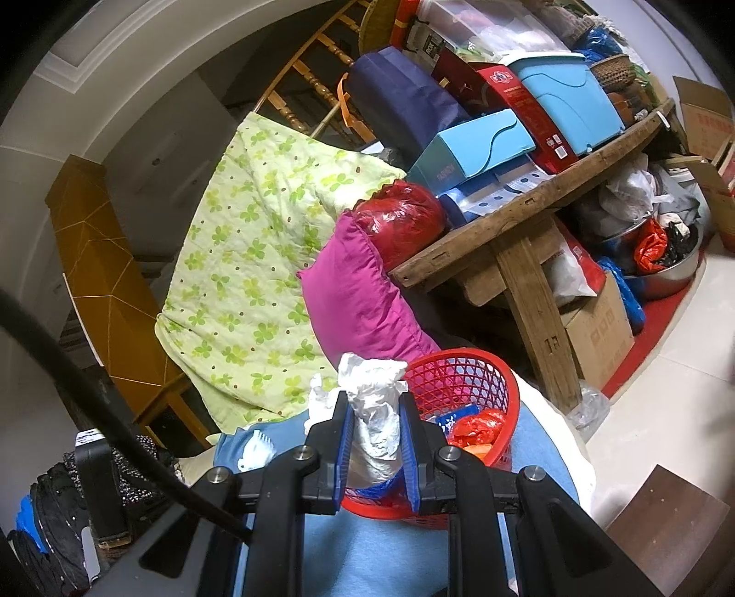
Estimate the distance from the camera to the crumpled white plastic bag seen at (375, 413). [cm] Roughly 12.1 cm from the viewpoint.
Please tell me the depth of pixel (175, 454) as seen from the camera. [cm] Approximately 114.9 cm.
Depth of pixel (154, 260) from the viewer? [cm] Looks like 313.4 cm.
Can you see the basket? Yes.
